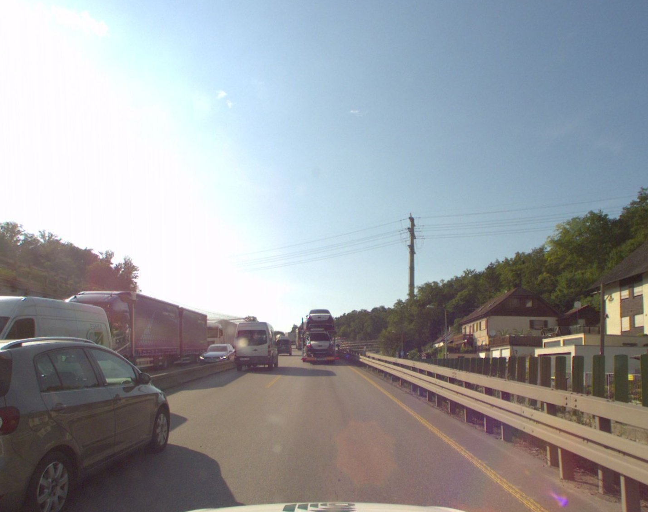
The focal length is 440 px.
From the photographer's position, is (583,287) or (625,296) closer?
(625,296)

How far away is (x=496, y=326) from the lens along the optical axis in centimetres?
5745

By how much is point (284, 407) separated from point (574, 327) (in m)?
46.5

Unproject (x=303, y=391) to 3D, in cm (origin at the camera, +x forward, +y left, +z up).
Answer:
(1298, 65, -405)

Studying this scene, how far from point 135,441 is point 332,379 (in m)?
12.7

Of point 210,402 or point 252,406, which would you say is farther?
point 210,402

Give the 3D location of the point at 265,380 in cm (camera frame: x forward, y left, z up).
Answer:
(1704, 239, -488)

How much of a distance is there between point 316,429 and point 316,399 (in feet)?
13.1

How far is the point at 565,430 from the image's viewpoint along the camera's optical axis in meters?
4.48

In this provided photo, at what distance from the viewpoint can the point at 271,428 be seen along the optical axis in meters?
7.34

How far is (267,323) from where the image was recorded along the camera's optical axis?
23.3 meters

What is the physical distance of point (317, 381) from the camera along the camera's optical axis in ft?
53.7

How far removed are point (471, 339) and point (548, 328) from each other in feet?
43.9

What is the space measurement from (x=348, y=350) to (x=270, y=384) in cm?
2231

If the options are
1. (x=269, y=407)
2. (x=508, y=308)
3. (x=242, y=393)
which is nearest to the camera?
(x=269, y=407)

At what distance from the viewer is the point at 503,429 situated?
21.0ft

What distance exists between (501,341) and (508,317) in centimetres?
905

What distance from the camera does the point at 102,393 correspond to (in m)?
4.47

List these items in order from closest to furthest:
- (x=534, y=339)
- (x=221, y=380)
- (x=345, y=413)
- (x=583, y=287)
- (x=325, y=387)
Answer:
(x=345, y=413)
(x=325, y=387)
(x=221, y=380)
(x=534, y=339)
(x=583, y=287)

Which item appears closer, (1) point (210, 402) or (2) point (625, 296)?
(1) point (210, 402)

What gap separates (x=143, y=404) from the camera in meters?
5.30

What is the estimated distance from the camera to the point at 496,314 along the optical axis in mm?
57808

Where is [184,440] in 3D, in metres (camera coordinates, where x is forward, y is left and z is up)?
(6.48, 2.20, -2.83)
